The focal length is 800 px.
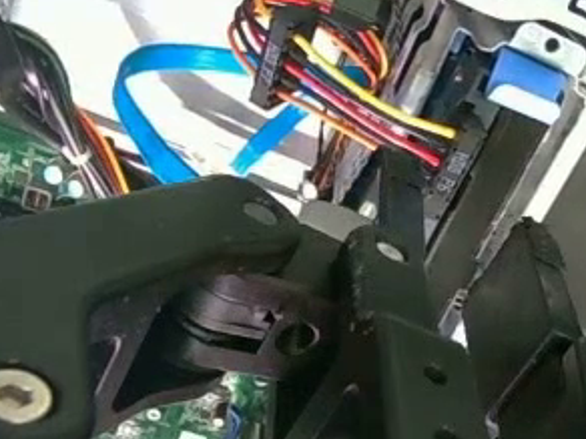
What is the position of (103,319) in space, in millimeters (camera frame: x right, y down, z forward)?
(-19, 10, 85)

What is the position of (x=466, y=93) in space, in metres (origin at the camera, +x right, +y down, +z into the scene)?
(0.040, -0.029, 0.182)

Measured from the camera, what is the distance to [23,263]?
0.083 meters

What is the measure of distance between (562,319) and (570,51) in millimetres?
74

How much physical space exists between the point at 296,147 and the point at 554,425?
258 millimetres

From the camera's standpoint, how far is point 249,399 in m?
0.392

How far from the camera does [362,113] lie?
0.607ft

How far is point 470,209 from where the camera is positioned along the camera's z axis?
7.65 inches

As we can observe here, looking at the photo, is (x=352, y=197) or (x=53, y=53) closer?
(x=352, y=197)

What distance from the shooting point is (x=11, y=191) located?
1.162 feet

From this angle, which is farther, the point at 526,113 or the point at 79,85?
the point at 79,85

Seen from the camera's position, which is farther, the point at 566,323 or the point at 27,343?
the point at 566,323

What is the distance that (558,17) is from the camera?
158 millimetres

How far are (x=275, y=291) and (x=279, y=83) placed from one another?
0.095 meters

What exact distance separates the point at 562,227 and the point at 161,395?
0.248 m

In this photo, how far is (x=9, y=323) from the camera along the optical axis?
0.246 ft

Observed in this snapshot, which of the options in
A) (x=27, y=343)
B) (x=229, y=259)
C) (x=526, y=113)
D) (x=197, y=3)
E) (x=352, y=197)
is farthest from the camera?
(x=197, y=3)

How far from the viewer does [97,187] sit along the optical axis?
28.9 cm

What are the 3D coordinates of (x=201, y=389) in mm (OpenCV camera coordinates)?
(-12, 23, 107)

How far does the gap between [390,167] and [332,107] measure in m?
0.041

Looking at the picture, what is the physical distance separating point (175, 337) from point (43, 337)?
0.097 feet

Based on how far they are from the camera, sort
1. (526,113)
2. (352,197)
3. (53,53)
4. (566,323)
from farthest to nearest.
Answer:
(53,53), (352,197), (526,113), (566,323)

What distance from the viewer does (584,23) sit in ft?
0.519
